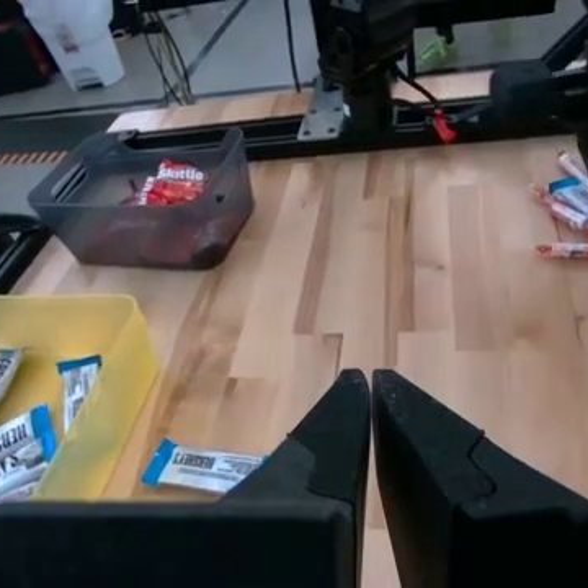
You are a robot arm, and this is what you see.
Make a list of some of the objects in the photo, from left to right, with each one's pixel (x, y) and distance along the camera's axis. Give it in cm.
white bucket: [77, 36], 317.0 cm
gray plastic bin: [79, 200], 57.7 cm
red candy bag: [175, 183], 56.1 cm

